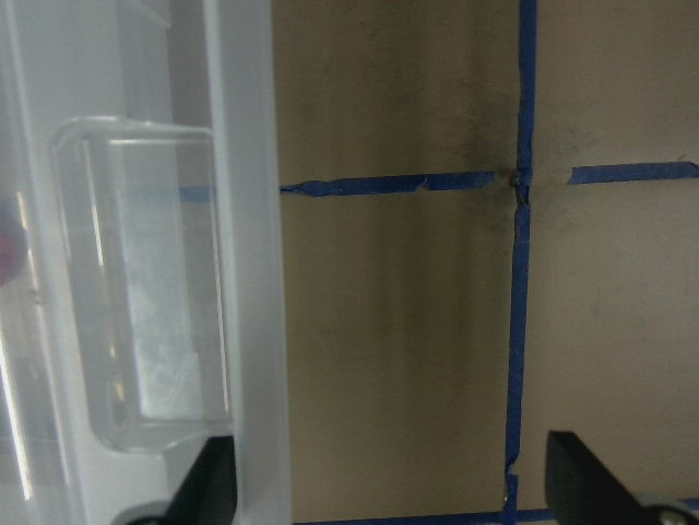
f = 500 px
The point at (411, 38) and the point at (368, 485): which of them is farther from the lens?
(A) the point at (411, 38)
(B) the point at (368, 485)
B
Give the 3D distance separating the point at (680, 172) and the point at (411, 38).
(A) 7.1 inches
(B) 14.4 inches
A
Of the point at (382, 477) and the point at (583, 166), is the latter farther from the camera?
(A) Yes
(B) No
B
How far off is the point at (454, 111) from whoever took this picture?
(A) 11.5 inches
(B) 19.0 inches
A
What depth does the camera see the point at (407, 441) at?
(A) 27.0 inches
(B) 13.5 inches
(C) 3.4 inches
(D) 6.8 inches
B
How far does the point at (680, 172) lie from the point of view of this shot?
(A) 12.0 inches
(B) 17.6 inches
A
